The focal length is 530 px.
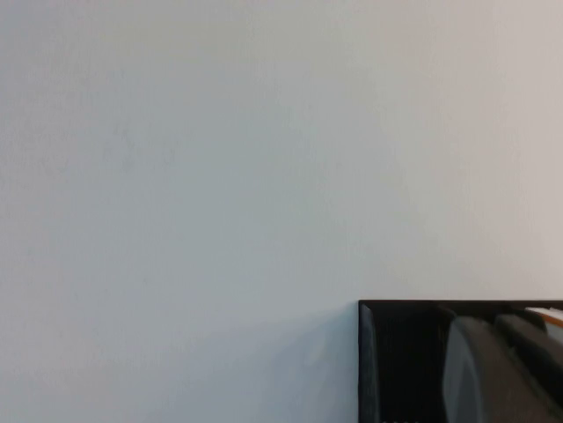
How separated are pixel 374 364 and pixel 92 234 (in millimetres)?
332

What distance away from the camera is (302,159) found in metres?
0.587

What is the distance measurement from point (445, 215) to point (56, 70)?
0.452 m

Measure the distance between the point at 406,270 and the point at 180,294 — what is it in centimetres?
25.5

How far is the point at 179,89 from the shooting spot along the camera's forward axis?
578mm

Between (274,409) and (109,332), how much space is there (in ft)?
0.669

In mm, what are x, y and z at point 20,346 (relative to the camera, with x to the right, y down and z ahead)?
(-284, 141, 591)

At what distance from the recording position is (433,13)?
0.579m

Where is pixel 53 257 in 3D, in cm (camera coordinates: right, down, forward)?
(-24.7, 4.3, 58.8)

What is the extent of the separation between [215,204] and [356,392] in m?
0.265

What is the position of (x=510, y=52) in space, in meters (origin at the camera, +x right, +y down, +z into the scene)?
(0.253, -0.181, 0.583)

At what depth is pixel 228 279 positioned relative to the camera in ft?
1.951

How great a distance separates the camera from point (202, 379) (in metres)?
0.601

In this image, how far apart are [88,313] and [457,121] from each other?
459 mm

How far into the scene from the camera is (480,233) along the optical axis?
0.594 metres

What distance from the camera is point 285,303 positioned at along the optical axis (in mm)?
599

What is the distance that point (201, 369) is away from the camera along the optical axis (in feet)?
1.972

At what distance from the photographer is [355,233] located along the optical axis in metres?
0.593
